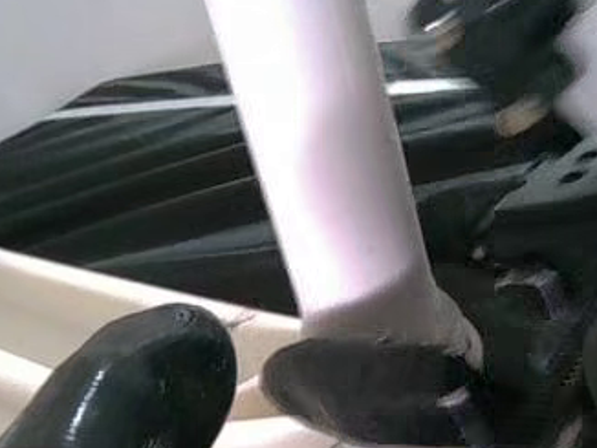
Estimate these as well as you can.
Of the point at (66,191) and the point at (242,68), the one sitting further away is the point at (66,191).
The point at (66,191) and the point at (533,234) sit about 434 millimeters from each other.
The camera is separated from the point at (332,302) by 182 millimeters.
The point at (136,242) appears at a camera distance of 437 millimeters.
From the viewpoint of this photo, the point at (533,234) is 153 millimeters away.
